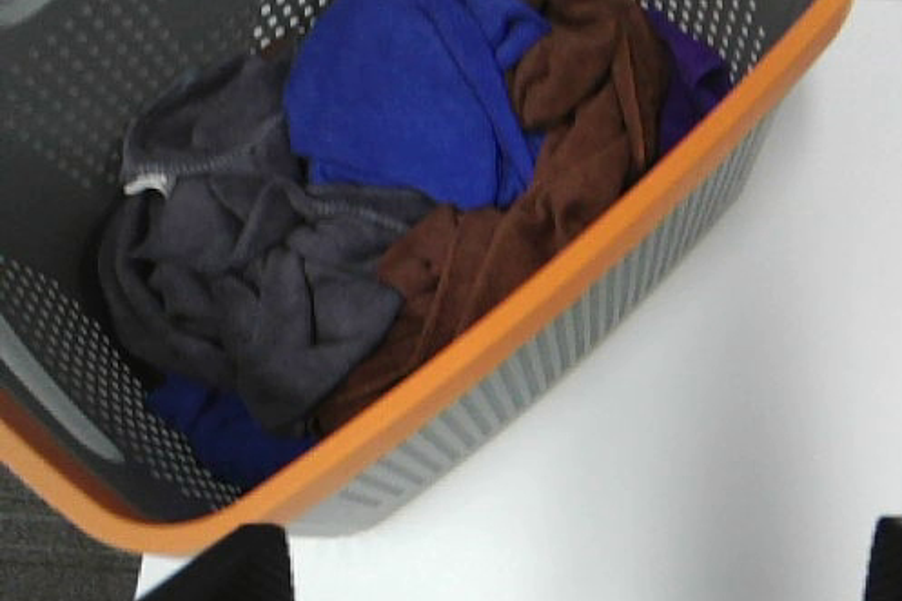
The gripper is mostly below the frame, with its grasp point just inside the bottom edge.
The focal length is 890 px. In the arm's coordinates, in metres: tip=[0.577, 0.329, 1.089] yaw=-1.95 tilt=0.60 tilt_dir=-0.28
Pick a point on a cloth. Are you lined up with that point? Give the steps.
Cloth: pixel (396, 93)
Where the gripper would land if it went straight down: (604, 568)
Offset right in the image ≈ -0.109 m
Offset up in the image ≈ 0.241 m
Image right, in the arm's axes = (cos(yaw), sin(yaw)) = (cos(-1.95), sin(-1.95)) = (-0.370, -0.929)
Image up, in the arm's axes = (-sin(yaw), cos(yaw)) = (0.929, -0.370)
Move = offset right · image right + offset up · image up = -0.109 · (-0.370, -0.929) + 0.241 · (0.929, -0.370) = (0.264, 0.012) m
Goal = tip + move = (0.577, 0.329) + (0.264, 0.012) = (0.841, 0.341) m
Distance to move = √(0.264² + 0.012²) = 0.264 m
Lined up (within 0.02 m)? 0.264 ≥ 0.02, so no
